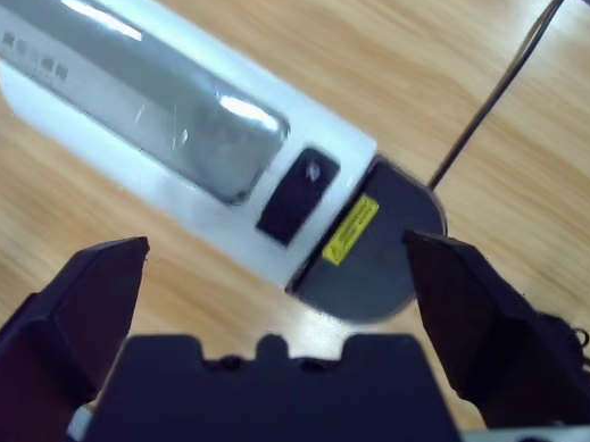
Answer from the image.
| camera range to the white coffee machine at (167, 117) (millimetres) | 162 |
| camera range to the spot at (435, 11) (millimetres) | 386 |
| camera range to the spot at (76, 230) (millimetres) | 379 |
